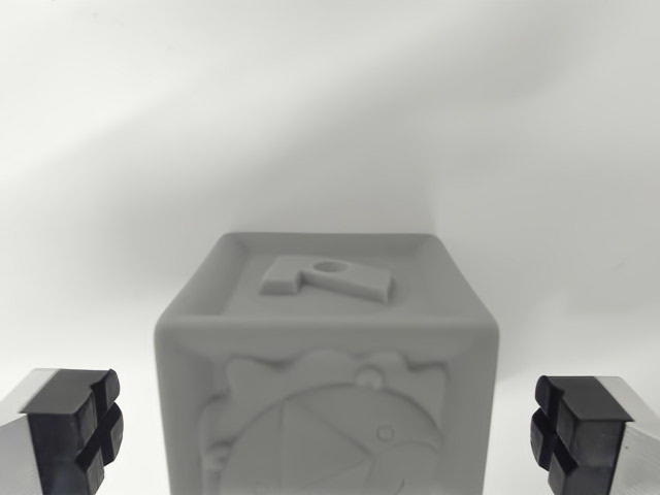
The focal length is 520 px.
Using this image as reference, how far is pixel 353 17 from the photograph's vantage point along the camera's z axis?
116 millimetres

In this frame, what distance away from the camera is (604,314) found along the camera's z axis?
0.14 meters

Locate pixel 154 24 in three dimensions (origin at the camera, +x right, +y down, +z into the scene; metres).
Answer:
(-0.041, -0.050, 0.117)

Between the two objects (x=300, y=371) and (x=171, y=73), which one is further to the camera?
(x=171, y=73)

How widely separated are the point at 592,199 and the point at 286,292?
0.260 ft

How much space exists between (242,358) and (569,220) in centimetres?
8.9

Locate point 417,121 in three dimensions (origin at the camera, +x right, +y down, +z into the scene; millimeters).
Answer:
(19, -30, 123)

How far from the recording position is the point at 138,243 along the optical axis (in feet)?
0.43

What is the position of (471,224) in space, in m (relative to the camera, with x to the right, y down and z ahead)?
(0.033, -0.006, 0.130)

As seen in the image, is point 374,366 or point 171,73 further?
point 171,73

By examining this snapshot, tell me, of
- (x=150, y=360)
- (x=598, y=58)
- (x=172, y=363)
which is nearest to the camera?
(x=172, y=363)

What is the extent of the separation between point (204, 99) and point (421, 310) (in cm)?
7.0

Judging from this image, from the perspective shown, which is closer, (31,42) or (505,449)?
(31,42)

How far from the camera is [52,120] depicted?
124mm

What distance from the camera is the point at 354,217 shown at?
0.427ft

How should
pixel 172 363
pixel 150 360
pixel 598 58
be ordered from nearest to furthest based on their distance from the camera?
1. pixel 172 363
2. pixel 598 58
3. pixel 150 360

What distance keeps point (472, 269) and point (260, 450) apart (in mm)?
71

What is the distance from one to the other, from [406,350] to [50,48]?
104 millimetres

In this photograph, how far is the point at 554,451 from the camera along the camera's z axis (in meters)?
0.10

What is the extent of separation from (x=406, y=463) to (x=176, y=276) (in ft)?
0.25

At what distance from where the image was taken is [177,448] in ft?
0.29

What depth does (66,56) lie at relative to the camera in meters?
0.12

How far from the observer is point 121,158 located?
0.414ft
